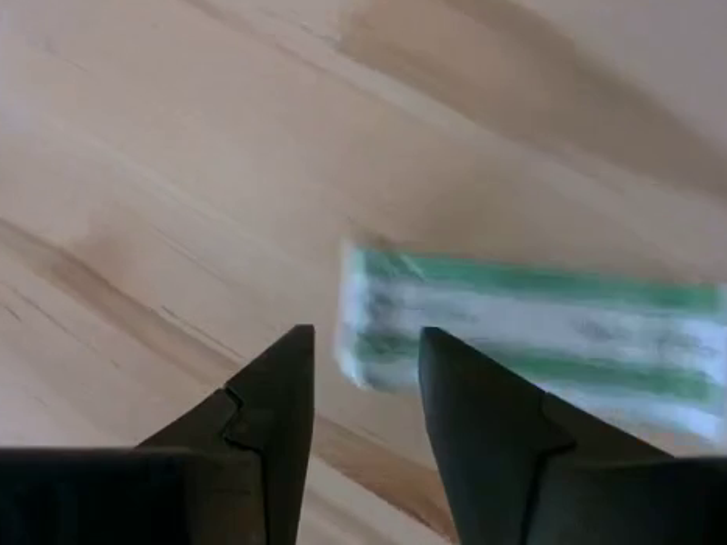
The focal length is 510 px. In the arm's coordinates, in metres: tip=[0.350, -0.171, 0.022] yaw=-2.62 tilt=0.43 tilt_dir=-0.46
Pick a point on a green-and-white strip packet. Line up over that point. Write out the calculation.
Green-and-white strip packet: at (631, 344)
Spot straight below the gripper: (385, 346)
Offset right in the image ≈ 0.056 m
Offset up in the image ≈ 0.001 m
Image right, in the arm's axes = (cos(yaw), sin(yaw)) = (cos(-2.62), sin(-2.62)) = (-0.867, -0.498)
Image up, in the arm's axes = (-sin(yaw), cos(yaw)) = (0.498, -0.867)
Move = offset right × image right + offset up × image up = 0.056 × (-0.867, -0.498) + 0.001 × (0.498, -0.867) = (-0.048, -0.029) m
Goal = tip + move = (0.350, -0.171) + (-0.048, -0.029) = (0.302, -0.200) m
Length of the move = √((-0.048)² + (-0.029)²) = 0.056 m
Lined up before the move (within 0.02 m)? 0.056 ≥ 0.02, so no
